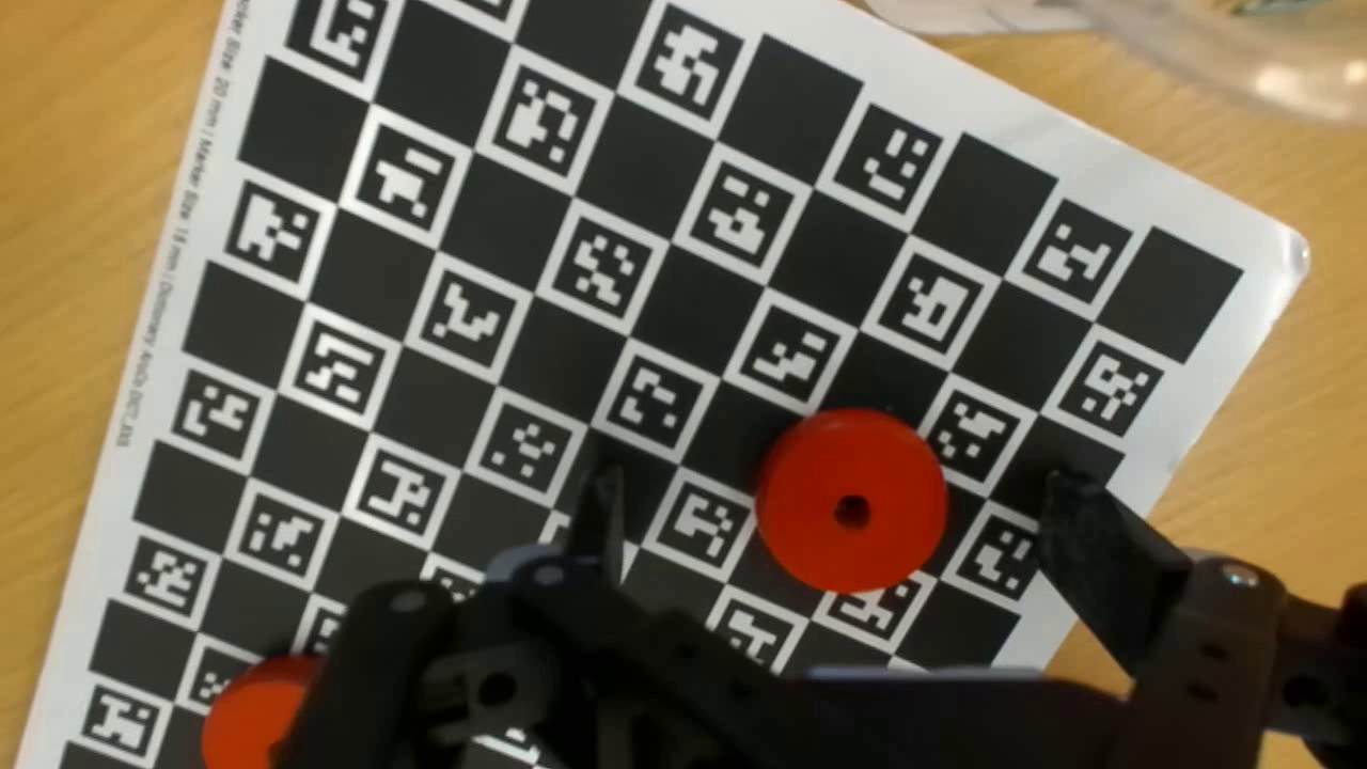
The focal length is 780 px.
For the orange disc @ (851,550), the width is 37 millimeters.
The depth of the checkered board @ (1270,251) is 146 millimeters.
